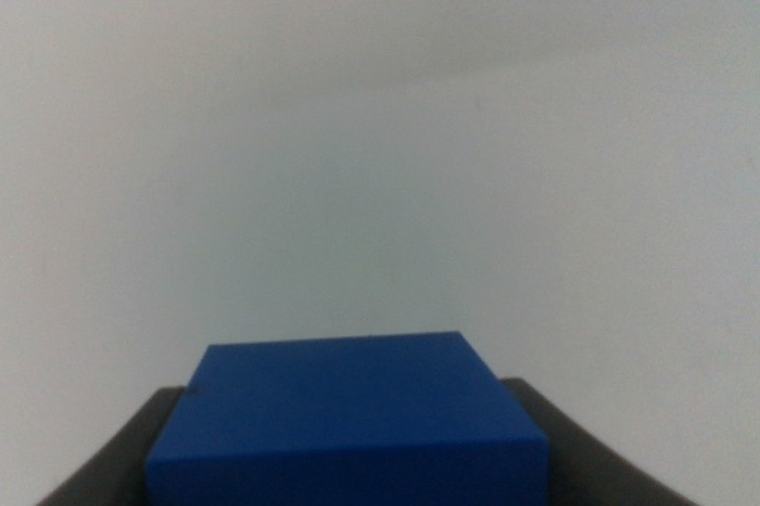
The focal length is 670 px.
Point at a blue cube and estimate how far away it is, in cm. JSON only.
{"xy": [336, 436], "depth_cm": 10.2}
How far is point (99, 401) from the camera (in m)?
0.218
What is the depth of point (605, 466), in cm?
8.7
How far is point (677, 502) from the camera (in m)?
0.079
